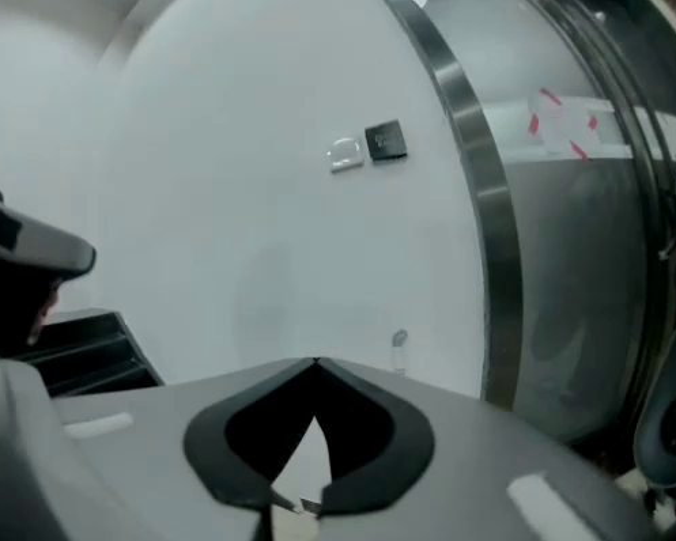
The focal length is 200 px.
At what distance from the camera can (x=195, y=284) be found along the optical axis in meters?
0.64

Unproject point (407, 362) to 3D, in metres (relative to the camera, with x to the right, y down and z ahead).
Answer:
(0.164, 0.216, 0.457)

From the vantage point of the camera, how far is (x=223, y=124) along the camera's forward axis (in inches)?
21.48

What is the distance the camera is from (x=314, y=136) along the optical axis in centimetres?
47.4

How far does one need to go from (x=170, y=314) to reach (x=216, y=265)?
1.277 feet

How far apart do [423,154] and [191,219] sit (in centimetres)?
75.8

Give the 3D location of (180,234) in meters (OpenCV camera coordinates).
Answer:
(-0.596, -0.131, 0.644)

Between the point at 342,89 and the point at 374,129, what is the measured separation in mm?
173

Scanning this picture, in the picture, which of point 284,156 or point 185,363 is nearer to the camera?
point 284,156

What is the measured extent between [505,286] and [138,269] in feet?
4.63

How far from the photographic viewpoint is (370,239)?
46.2cm

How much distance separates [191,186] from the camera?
1.995 ft

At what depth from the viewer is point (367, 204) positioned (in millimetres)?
457

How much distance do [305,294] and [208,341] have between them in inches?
17.48

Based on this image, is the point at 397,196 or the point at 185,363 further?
the point at 185,363

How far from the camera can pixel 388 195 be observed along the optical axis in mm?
442

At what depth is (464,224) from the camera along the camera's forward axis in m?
0.40

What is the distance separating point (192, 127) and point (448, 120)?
0.89m

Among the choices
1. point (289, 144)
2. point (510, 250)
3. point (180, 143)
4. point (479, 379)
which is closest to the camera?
point (510, 250)

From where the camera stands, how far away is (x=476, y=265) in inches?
15.67

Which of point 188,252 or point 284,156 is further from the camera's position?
point 188,252

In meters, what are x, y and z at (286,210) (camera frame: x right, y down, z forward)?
(-0.135, -0.159, 0.514)

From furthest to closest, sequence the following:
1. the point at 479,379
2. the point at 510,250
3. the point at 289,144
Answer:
the point at 289,144 → the point at 479,379 → the point at 510,250
